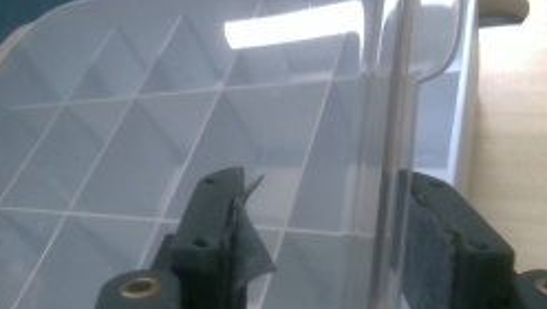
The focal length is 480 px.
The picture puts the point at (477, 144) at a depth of 0.240 metres.
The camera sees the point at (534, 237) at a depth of 0.202 metres.
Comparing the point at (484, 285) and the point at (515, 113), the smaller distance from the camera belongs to the point at (484, 285).
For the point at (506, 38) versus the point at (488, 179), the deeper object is the point at (506, 38).
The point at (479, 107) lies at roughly 0.253 metres from the camera.
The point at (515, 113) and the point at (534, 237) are 0.069 metres apart.
